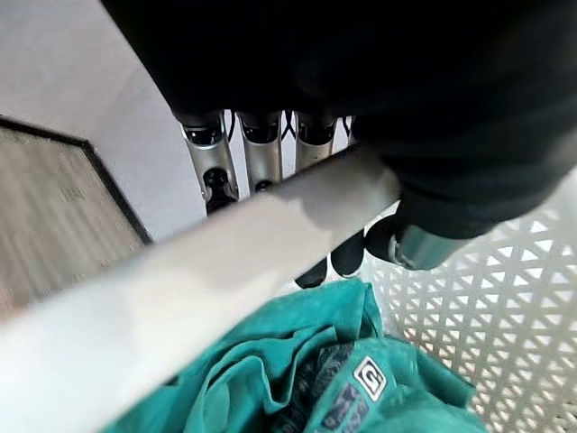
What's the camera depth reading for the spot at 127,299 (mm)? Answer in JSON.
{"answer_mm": 63}

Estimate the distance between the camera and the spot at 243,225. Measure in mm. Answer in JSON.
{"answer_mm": 73}

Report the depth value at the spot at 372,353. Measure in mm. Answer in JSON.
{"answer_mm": 186}

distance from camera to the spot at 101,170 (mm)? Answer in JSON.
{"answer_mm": 1210}

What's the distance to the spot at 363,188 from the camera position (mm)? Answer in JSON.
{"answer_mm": 86}

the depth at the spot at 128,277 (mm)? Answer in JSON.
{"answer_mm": 63}

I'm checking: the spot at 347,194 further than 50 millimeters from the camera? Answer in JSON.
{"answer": true}

